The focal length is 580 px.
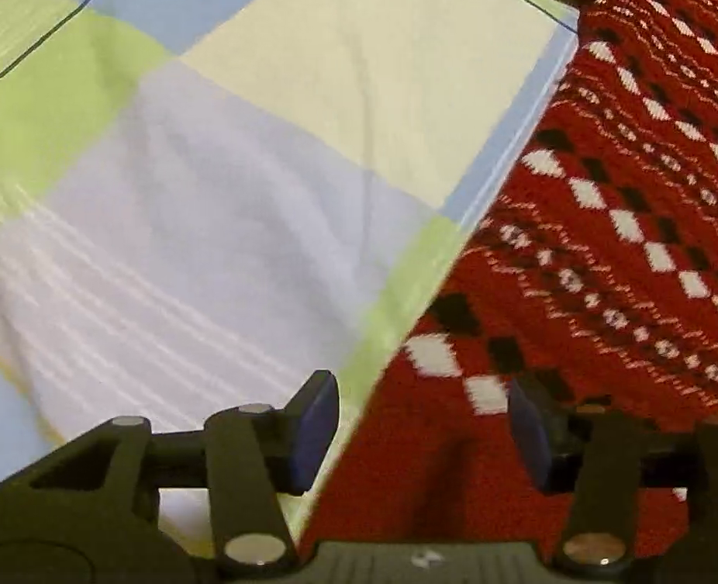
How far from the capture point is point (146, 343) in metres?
0.208

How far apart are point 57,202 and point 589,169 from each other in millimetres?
240

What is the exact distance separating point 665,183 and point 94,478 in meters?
0.280

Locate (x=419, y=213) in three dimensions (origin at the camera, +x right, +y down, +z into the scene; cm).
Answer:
(2.5, -3.3, 24.4)

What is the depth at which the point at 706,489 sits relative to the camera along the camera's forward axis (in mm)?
69

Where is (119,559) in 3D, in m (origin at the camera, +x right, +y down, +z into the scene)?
(-0.029, 0.032, 0.061)

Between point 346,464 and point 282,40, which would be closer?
point 346,464

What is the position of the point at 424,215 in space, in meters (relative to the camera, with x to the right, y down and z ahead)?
(0.027, -0.032, 0.245)

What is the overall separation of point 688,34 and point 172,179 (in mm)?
333

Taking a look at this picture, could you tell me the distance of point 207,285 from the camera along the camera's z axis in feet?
0.719

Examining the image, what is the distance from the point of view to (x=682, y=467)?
8.4cm

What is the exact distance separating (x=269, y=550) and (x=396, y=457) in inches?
5.47

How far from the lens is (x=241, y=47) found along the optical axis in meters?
0.266

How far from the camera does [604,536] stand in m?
0.064

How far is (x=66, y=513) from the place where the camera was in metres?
0.068

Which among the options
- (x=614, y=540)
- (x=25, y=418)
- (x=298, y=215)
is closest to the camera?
(x=614, y=540)

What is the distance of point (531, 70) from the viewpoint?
29.0cm

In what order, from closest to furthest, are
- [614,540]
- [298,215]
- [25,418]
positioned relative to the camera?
[614,540]
[25,418]
[298,215]

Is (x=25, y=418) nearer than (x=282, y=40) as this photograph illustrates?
Yes

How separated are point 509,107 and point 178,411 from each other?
0.208 metres

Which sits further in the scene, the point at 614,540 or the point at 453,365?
the point at 453,365

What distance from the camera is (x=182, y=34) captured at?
0.864ft

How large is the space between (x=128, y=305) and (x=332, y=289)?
0.259 ft
